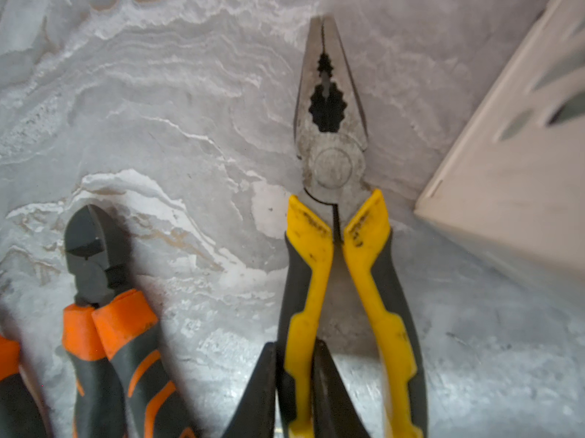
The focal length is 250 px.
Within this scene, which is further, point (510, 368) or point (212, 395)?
point (212, 395)

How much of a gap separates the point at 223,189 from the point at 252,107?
35mm

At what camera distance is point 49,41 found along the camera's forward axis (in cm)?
12.6

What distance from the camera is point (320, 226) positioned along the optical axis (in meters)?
0.078

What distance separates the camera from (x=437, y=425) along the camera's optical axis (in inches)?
3.79

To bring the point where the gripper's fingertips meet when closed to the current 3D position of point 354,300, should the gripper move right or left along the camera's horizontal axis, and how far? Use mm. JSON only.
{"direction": "right", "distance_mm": 22}

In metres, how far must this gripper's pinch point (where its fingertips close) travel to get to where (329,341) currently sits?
0.014

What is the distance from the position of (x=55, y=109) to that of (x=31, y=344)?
0.413 feet

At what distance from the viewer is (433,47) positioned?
3.34 inches

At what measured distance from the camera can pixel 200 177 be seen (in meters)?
0.111

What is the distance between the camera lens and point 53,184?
13.2 centimetres

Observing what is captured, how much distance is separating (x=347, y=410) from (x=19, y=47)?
0.215 metres

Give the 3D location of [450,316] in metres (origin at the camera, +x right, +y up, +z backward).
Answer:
(0.060, -0.034, -0.091)

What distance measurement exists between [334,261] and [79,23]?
0.162 metres

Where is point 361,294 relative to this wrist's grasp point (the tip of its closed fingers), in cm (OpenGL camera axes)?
(1.9, 2.8, 1.9)

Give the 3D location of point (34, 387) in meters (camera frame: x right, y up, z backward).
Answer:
(-0.150, -0.092, -0.148)

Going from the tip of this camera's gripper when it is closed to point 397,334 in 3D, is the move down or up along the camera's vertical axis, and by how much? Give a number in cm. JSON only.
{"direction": "up", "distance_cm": 1.8}

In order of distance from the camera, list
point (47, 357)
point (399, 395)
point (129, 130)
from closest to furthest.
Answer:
point (399, 395)
point (129, 130)
point (47, 357)

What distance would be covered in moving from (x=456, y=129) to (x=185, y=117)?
0.360ft

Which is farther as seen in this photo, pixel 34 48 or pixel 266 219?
pixel 34 48

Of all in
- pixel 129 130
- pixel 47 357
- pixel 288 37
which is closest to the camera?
pixel 288 37

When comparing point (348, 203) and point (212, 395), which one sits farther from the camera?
point (212, 395)

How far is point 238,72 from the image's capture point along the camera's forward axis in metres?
0.104

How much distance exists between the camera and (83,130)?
0.411 feet

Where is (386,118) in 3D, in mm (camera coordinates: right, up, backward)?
(35, 35, -90)

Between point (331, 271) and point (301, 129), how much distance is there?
5.2 centimetres

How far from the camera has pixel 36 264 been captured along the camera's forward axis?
14.0 centimetres
